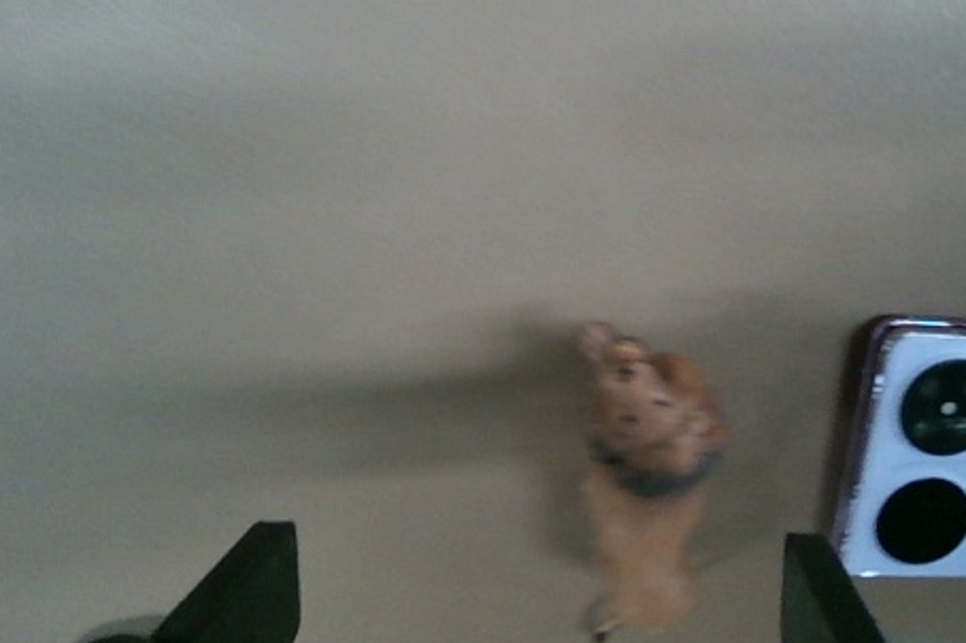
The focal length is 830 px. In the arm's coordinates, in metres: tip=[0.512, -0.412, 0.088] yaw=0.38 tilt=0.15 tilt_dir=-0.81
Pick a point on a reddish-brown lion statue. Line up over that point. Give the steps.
Reddish-brown lion statue: at (647, 482)
Where the gripper would land: (543, 402)
Gap right in the image ≈ 0.025 m
Gap up in the image ≈ 0.005 m, ignoring height (the point only appears below the landing spot because of the viewpoint)
Image right, in the arm's axes = (cos(yaw), sin(yaw)) = (cos(0.38), sin(0.38)) = (0.929, 0.371)
Image up, in the arm's axes = (-sin(yaw), cos(yaw)) = (-0.371, 0.929)
Move = gap right × image right + gap up × image up = 0.025 × (0.929, 0.371) + 0.005 × (-0.371, 0.929) = (0.021, 0.014) m
New position = tip + move = (0.512, -0.412) + (0.021, 0.014) = (0.533, -0.398) m
Length of the move = √(0.021² + 0.014²) = 0.025 m
Lined up to begin with (within 0.02 m)? 0.025 ≥ 0.02, so no
